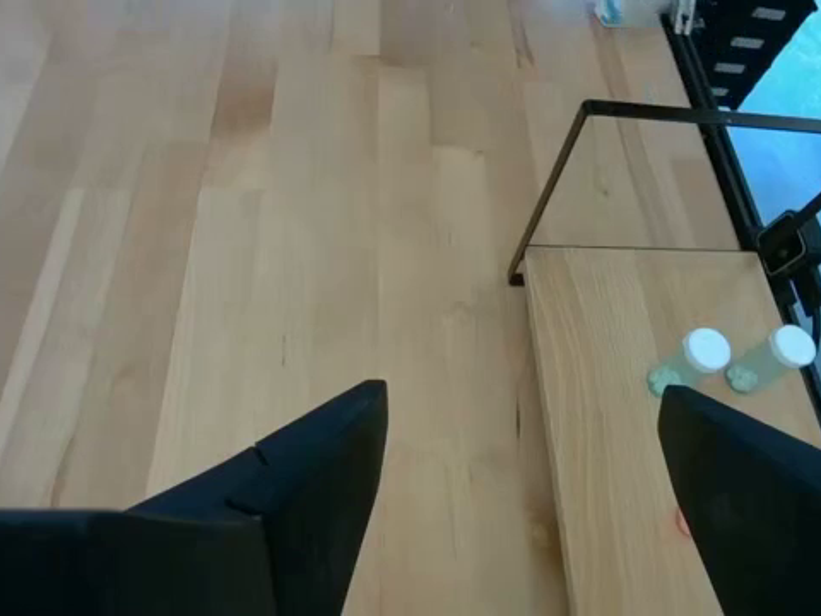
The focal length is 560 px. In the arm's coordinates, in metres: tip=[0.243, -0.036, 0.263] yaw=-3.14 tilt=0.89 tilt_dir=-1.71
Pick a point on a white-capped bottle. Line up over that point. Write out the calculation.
White-capped bottle: pixel (784, 353)
Going straight down, the gripper lands at: (416, 563)
Offset right in the picture ~ 0.207 m
Offset up in the picture ~ 0.109 m
Picture right, in the arm's axes = (cos(yaw), sin(yaw)) = (cos(-3.14), sin(-3.14)) = (-1.000, -0.002)
Picture up, in the arm's axes = (-sin(yaw), cos(yaw)) = (0.002, -1.000)
Move = offset right * picture right + offset up * picture up = 0.207 * (-1.000, -0.002) + 0.109 * (0.002, -1.000) = (-0.207, -0.109) m
Target = tip + move = (0.243, -0.036) + (-0.207, -0.109) = (0.036, -0.145) m
Distance to move = sqrt((-0.207)**2 + (-0.109)**2) = 0.234 m
Lined up to begin with (within 0.02 m)? 0.234 >= 0.02, so no
